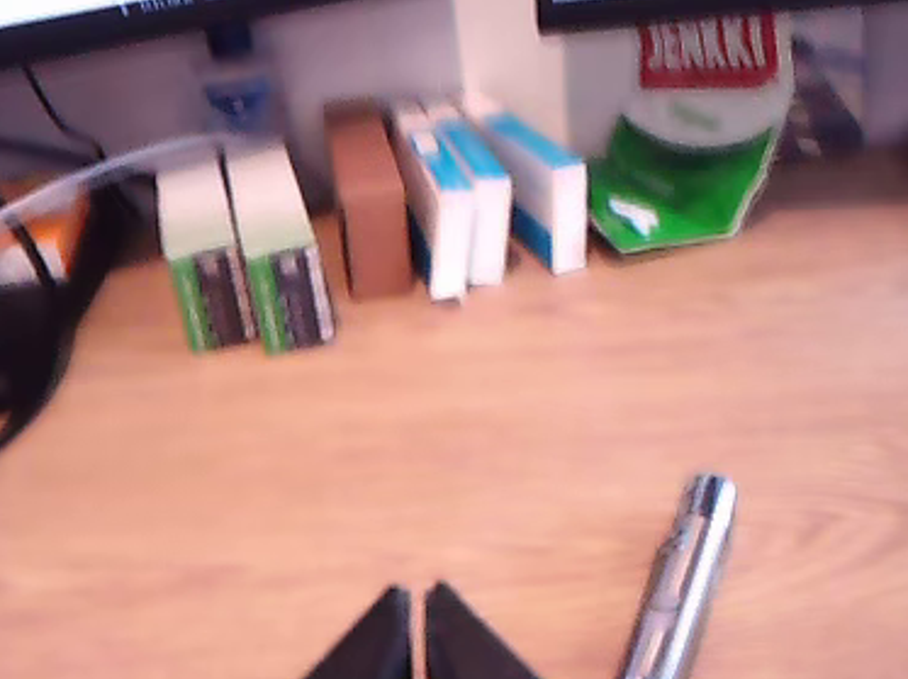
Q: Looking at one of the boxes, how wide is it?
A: 31 mm
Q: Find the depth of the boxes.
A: 494 mm
